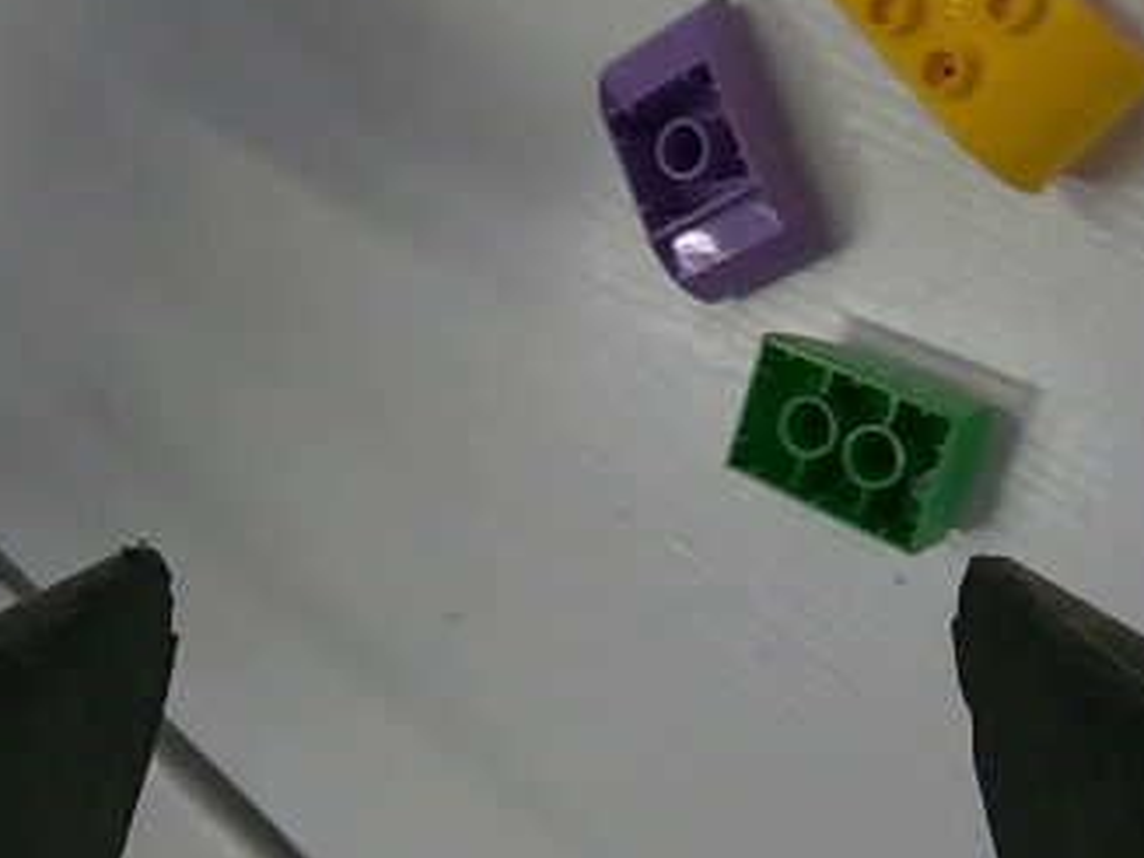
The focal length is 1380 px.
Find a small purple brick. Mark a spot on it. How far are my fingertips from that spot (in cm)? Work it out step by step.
Where the fingertips would meet: at (559, 580), depth ≈ 14.9 cm
Small purple brick: at (701, 138), depth ≈ 30.0 cm
Ahead = object depth − fingertip depth = 30.0 − 14.9 = 15.1 cm
Right of the fingertips ≈ 2.6 cm
Down from the fingertips ≈ -7.7 cm
Total distance = √(ahead² + right² + down²) = √(15.1² + 2.6² + (-7.7)²) = 17.1 cm
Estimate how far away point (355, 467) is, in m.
0.404
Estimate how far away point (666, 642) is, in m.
0.346
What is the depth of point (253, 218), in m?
0.415
